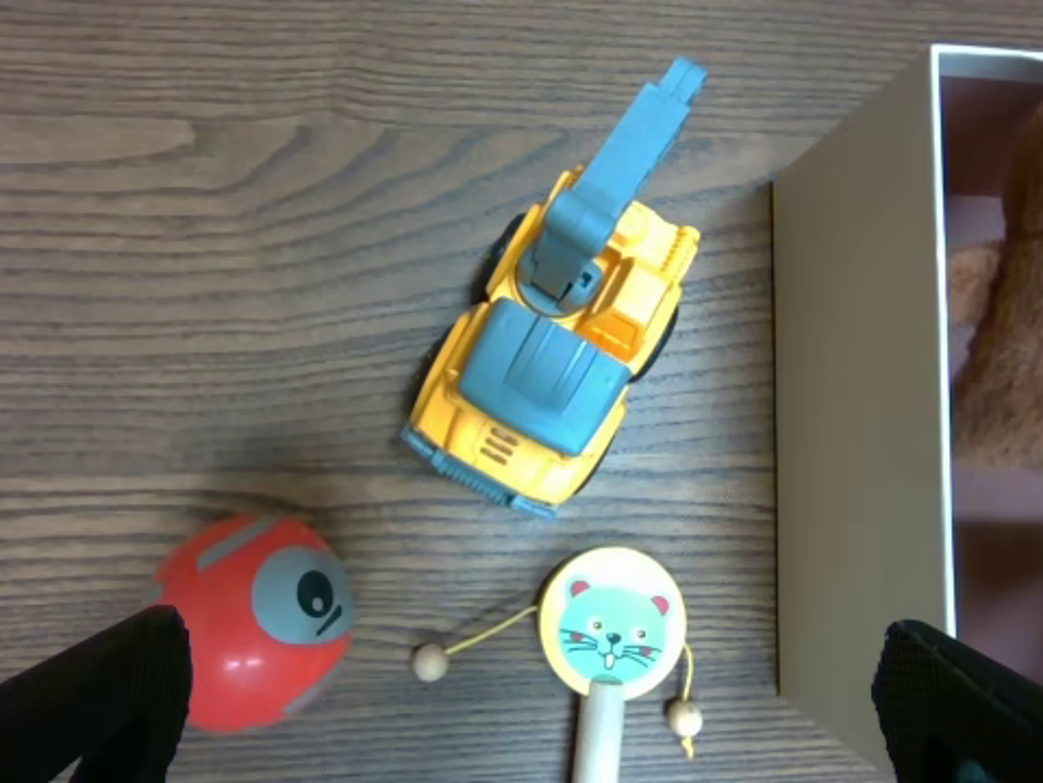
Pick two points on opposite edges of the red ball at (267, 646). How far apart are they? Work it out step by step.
Physical size ≈ 5.5 cm
Opposite edges: (236, 519), (285, 717)
Apparent size = √((285 − 236)² + (717 − 519)²) = 204 px
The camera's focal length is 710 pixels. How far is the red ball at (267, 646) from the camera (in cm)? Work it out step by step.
Distance from the camera = focal length × physical size ÷ apparent size = 710 × 5.5 ÷ 204 = 19.1 cm
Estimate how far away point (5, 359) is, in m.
0.232
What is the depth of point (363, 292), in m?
0.248
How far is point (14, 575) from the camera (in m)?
0.227
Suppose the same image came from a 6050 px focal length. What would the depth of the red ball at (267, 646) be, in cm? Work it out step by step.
Distance from the camera = focal length × physical size ÷ apparent size = 6050 × 5.5 ÷ 204 = 163.1 cm
